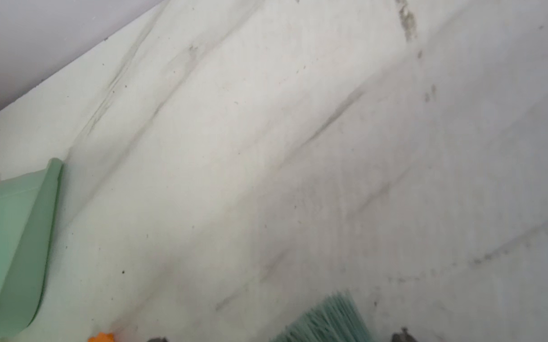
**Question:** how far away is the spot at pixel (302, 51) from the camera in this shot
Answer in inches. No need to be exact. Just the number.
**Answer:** 6

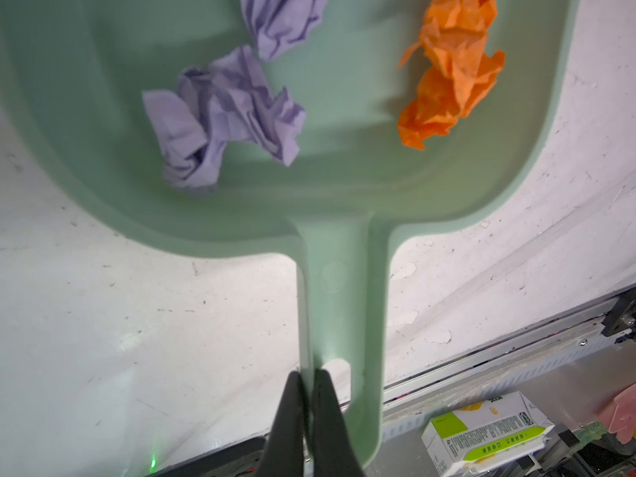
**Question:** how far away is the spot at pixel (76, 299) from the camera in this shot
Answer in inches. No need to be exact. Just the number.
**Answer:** 5

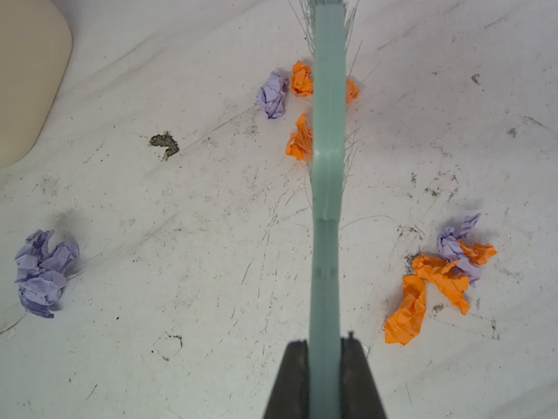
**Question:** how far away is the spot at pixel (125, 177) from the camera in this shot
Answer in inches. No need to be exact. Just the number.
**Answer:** 14

